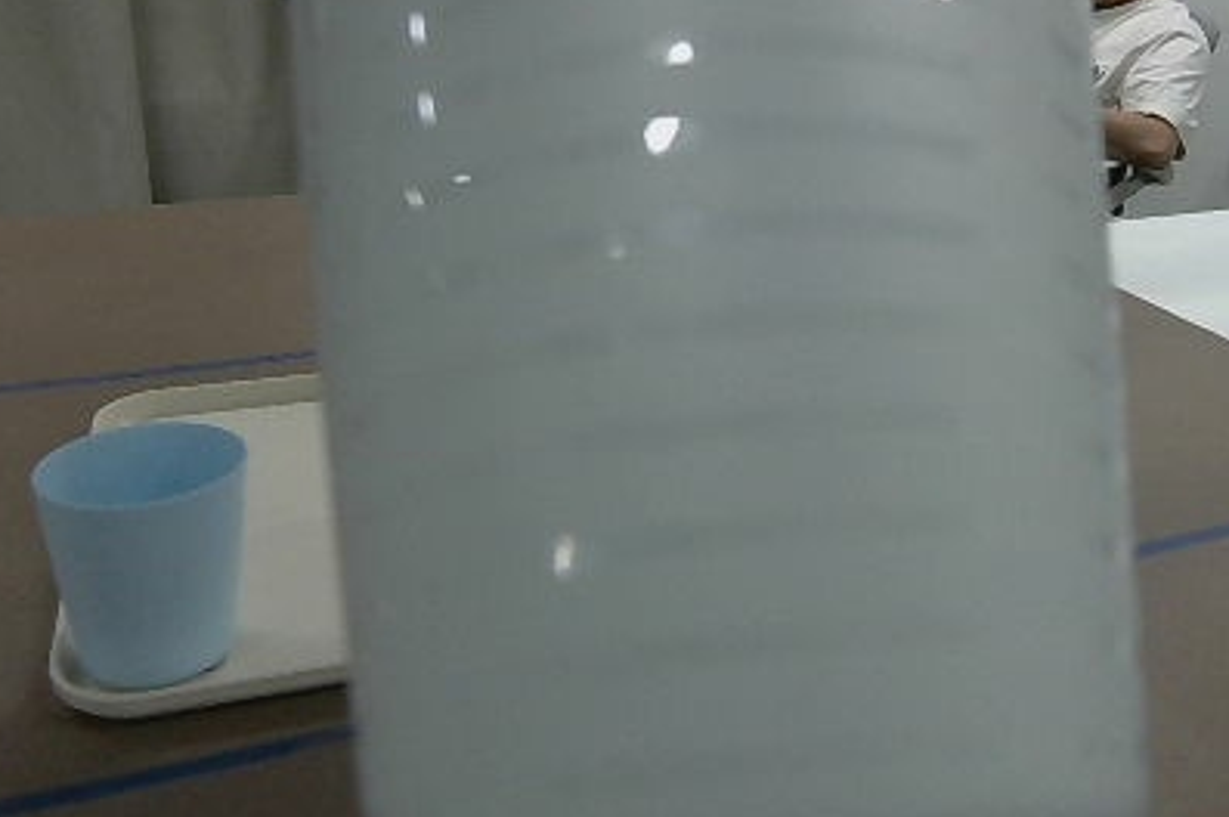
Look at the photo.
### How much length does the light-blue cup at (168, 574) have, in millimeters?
104 mm

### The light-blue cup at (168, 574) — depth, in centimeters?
54.0 cm

